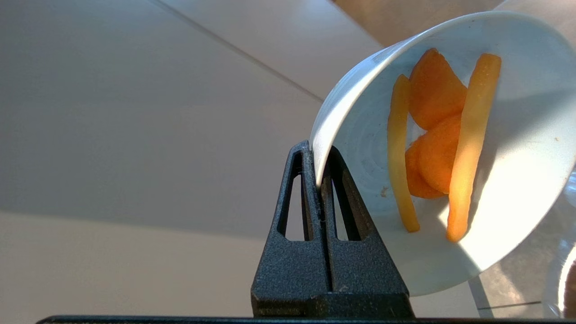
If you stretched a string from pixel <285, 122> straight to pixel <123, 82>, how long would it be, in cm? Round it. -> Looks like 17 cm.
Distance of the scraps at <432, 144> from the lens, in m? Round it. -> 0.17 m.
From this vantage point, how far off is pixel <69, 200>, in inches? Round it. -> Looks like 7 in.
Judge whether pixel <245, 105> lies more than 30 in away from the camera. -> Nope.
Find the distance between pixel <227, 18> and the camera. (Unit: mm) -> It's 366 mm away.
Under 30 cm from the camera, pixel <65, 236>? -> Yep.
